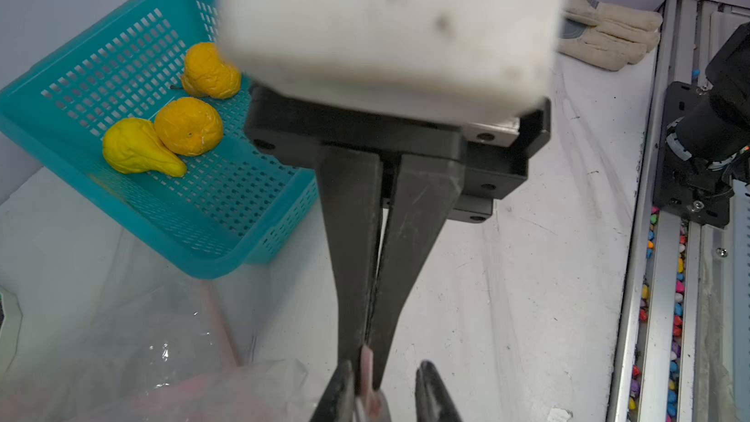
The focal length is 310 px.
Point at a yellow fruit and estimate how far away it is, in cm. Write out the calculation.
Position in the image: (134, 150)
Opposite edges: (143, 171), (146, 120)
Apparent span = √((146 - 143)² + (171 - 120)²) = 51 px
True span ≈ 5.8 cm
Distance from the camera = focal length · true span / apparent span = 310 · 5.8 / 51 = 35.3 cm
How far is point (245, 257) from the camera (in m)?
0.235
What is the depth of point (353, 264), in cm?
9.7
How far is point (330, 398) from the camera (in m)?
0.077
